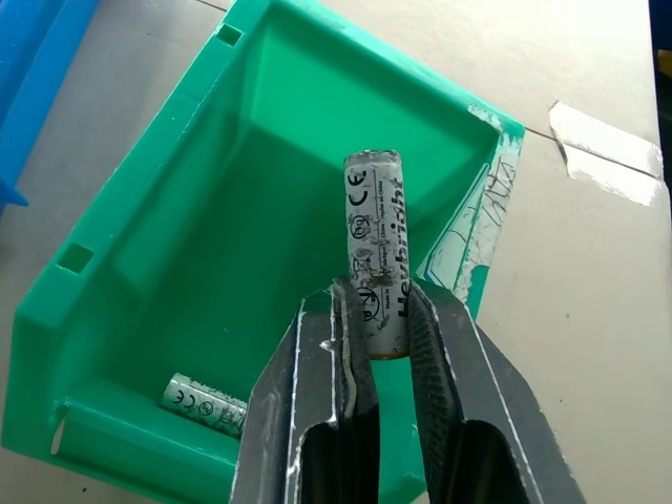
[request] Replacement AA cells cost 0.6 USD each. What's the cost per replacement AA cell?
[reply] Each replacement AA cell costs 0.6 USD.
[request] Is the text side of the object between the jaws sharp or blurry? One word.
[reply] Sharp
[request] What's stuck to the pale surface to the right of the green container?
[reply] Strips of shiny, silvery-looking tape are stuck to the surface there.
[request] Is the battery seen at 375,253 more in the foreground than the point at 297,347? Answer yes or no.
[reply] no
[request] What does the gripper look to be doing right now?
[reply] It seems to be picking a battery out of a bin or placing one into it.
